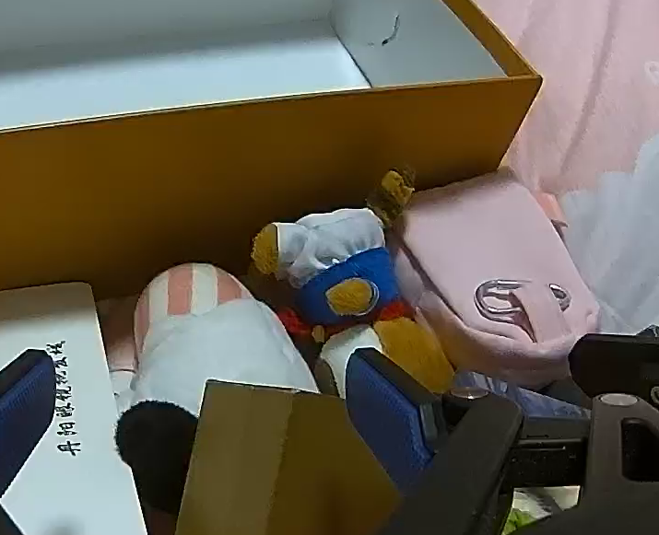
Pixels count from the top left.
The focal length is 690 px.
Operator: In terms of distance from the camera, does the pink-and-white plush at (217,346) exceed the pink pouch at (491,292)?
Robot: No
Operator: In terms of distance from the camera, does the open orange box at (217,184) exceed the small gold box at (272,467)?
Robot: Yes
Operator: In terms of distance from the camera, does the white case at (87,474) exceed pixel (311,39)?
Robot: No
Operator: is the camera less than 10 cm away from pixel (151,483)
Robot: No
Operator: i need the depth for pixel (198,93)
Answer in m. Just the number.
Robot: 0.423
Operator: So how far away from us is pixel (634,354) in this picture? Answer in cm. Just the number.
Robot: 18.3
